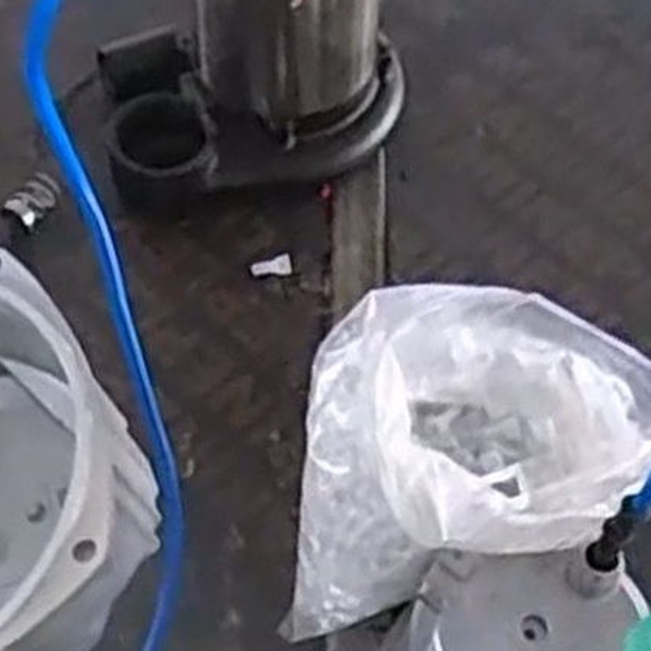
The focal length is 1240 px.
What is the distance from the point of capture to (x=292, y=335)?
778mm

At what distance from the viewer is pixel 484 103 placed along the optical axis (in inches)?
35.95

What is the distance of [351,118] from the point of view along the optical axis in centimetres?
84.5

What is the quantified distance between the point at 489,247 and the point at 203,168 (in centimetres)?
19.3

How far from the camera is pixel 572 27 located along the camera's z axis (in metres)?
0.971

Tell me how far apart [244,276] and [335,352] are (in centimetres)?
15.6

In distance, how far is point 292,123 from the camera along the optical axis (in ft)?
2.724

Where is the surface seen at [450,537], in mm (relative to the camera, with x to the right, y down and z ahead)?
(55, 93, 536)

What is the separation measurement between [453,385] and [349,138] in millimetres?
256

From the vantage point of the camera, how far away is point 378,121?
0.862m

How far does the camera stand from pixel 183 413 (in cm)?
73.8

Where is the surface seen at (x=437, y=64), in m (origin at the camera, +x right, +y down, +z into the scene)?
(0.081, -0.187, 0.931)

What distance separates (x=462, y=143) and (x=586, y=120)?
0.313ft

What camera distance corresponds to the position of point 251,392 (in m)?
0.759

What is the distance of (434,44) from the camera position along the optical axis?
945 millimetres

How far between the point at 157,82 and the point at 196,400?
9.57 inches

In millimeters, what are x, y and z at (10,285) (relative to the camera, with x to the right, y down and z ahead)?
(-94, -11, 371)

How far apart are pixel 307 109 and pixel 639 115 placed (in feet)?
0.826
